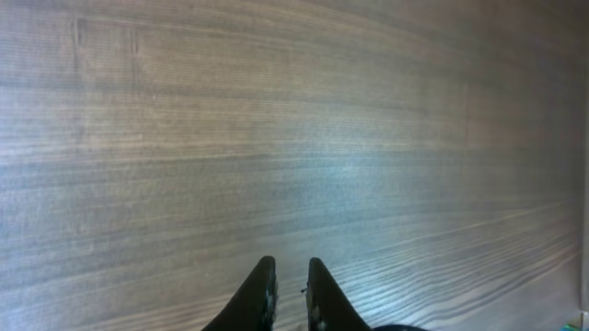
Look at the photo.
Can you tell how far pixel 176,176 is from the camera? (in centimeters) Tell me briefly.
From the lens, pixel 176,176 is about 24.6 cm away.
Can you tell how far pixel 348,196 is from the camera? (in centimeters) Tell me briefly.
From the lens, pixel 348,196 is about 33.7 cm away.
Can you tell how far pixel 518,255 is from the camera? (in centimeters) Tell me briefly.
From the lens, pixel 518,255 is about 54.3 cm away.
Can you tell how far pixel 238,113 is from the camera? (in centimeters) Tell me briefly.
From the lens, pixel 238,113 is about 27.1 cm away.
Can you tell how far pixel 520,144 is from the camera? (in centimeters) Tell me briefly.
From the lens, pixel 520,144 is about 53.3 cm away.
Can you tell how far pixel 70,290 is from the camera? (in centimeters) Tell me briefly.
From the lens, pixel 70,290 is about 21.2 cm away.
